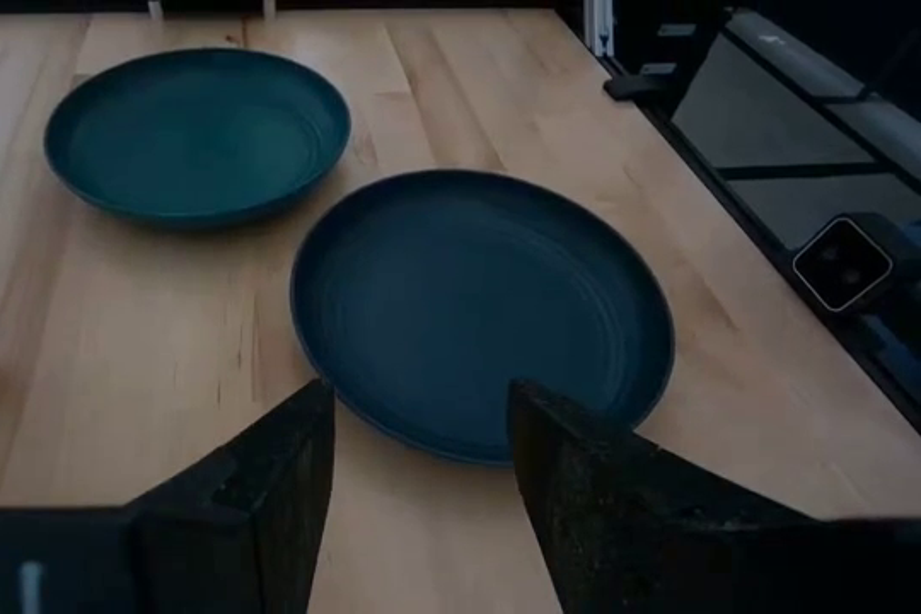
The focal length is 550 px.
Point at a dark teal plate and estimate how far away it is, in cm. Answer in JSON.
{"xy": [193, 139], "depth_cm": 39.5}
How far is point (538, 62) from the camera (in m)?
0.524
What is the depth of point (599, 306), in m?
0.313
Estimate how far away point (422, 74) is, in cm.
49.2
